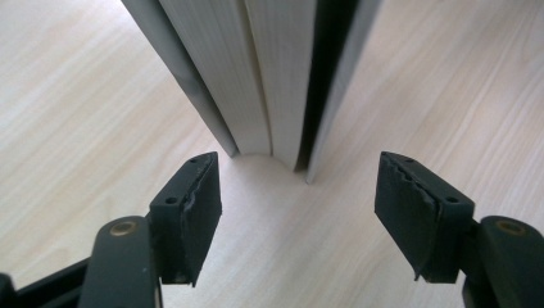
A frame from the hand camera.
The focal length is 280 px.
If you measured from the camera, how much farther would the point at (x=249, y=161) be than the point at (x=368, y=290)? 3.5 centimetres
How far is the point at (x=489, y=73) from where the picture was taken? 21.0 centimetres
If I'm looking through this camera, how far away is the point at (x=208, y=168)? 9.4 centimetres
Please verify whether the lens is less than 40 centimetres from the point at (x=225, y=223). yes
